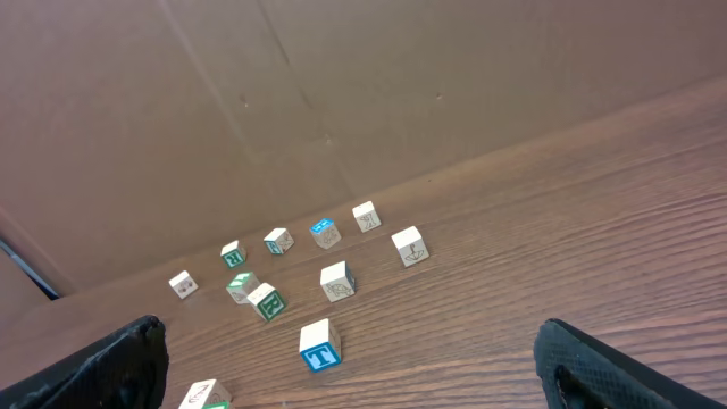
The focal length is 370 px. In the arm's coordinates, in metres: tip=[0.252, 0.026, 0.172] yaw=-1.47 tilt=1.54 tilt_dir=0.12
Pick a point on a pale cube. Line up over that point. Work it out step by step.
Pale cube: at (336, 278)
Spot straight below the gripper: below the picture
Gap right in the picture ≈ -0.099 m
Gap up in the picture ≈ 0.257 m
Picture right, in the arm's axes = (cos(yaw), sin(yaw)) = (cos(-1.47), sin(-1.47)) = (0.101, -0.995)
Picture up, in the arm's axes = (-sin(yaw), cos(yaw)) = (0.995, 0.101)
Move = gap right × picture right + gap up × picture up = -0.099 × (0.101, -0.995) + 0.257 × (0.995, 0.101) = (0.246, 0.124) m
Goal = tip + move = (0.252, 0.026) + (0.246, 0.124) = (0.498, 0.150) m
Distance to move = √(0.246² + 0.124²) = 0.275 m
Lined up before moving (within 0.02 m)? 0.275 ≥ 0.02, so no
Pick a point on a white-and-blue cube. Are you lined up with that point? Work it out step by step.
White-and-blue cube: at (326, 236)
Spot straight below the gripper: below the picture
Gap right in the picture ≈ -0.129 m
Gap up in the picture ≈ 0.381 m
Picture right, in the arm's axes = (cos(yaw), sin(yaw)) = (cos(-1.47), sin(-1.47)) = (0.101, -0.995)
Picture up, in the arm's axes = (-sin(yaw), cos(yaw)) = (0.995, 0.101)
Move = gap right × picture right + gap up × picture up = -0.129 × (0.101, -0.995) + 0.381 × (0.995, 0.101) = (0.366, 0.167) m
Goal = tip + move = (0.252, 0.026) + (0.366, 0.167) = (0.618, 0.193) m
Distance to move = √(0.366² + 0.167²) = 0.402 m
Lined up (within 0.02 m)? 0.402 ≥ 0.02, so no
